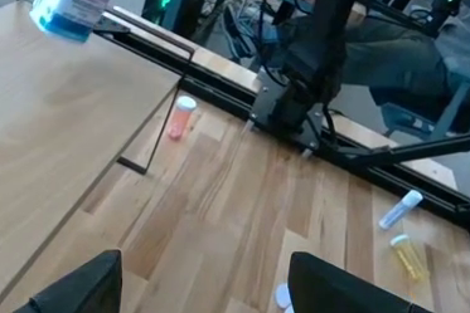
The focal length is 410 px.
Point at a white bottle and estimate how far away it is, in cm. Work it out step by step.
Pixel: (413, 197)
Endpoints: (382, 228), (418, 192)
Span in the image = sqrt((418 - 382)**2 + (228 - 192)**2) = 51 px
True span ~ 7.4 cm
Depth = focal length * true span / span in the image = 410 * 7.4 / 51 = 59.5 cm
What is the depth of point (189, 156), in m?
0.595
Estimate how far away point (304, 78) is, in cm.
63.3
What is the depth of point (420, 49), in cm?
163.9
